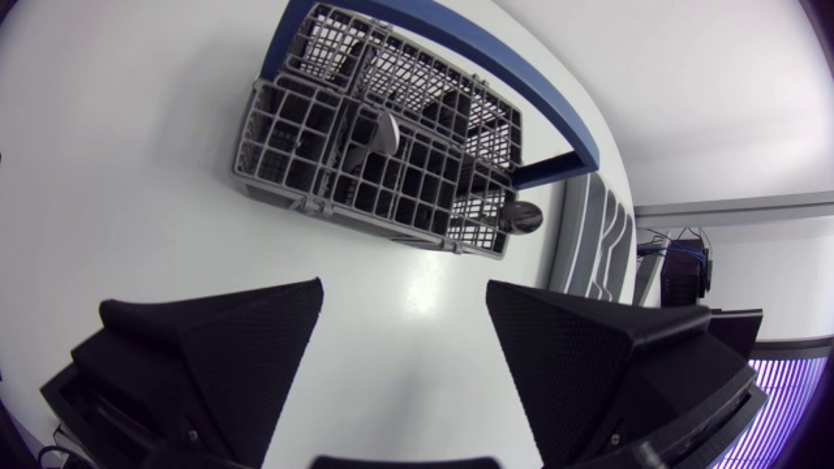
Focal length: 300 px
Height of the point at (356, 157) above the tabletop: 11.2cm
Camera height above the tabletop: 29.3cm
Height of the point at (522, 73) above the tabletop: 21.9cm
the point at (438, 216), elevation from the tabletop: 11.4cm
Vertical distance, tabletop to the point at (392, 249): 0.0cm
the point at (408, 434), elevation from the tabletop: 0.0cm
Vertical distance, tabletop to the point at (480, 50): 21.8cm
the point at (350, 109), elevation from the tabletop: 11.3cm
